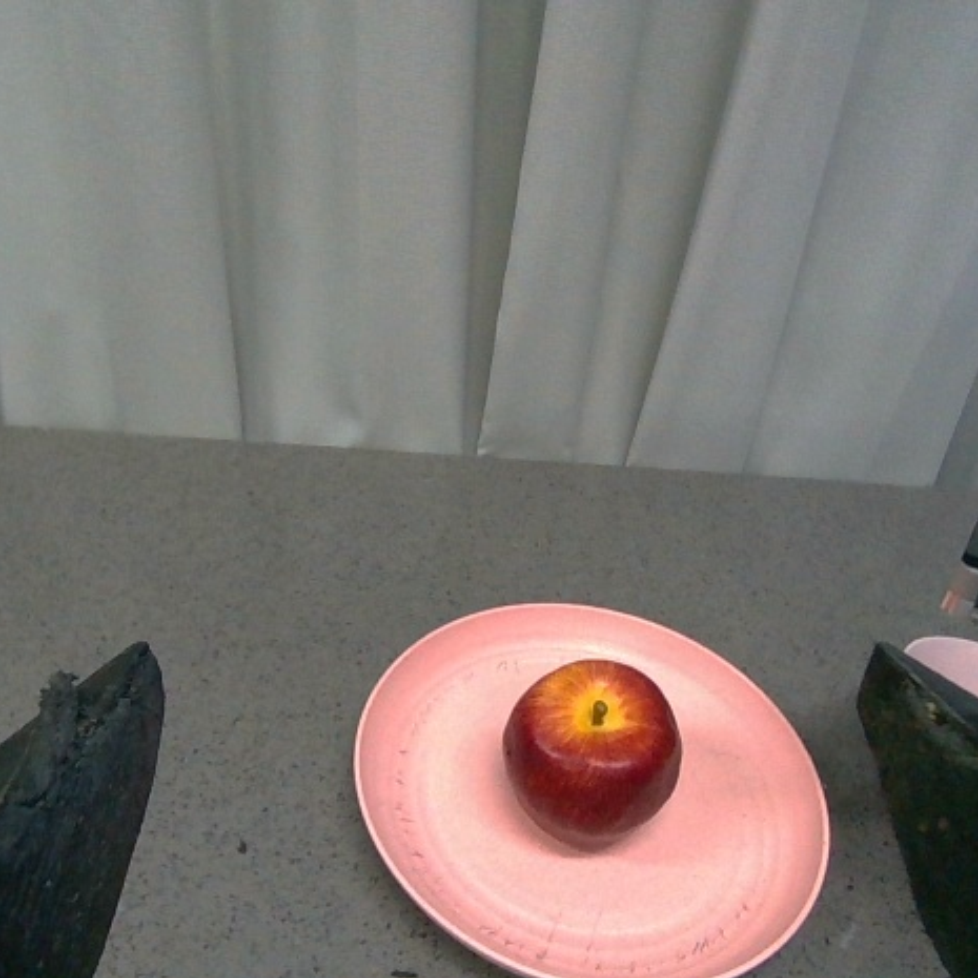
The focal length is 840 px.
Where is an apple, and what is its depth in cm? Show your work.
Pixel: (592, 747)
Endpoints: (553, 671), (632, 829)
Size in pixels = √((632 − 553)² + (829 − 671)²) = 177 px
Real size ≈ 7.6 cm
Distance = focal length × real size ÷ size in pixels = 840 × 7.6 ÷ 177 = 36.1 cm
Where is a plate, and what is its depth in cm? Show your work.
Pixel: (701, 894)
Endpoints: (373, 691), (809, 909)
Size in pixels = √((809 − 373)² + (909 − 691)²) = 487 px
Real size ≈ 22.2 cm
Distance = focal length × real size ÷ size in pixels = 840 × 22.2 ÷ 487 = 38.3 cm
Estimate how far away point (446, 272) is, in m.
0.624
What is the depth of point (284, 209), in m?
0.612
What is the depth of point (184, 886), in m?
0.373
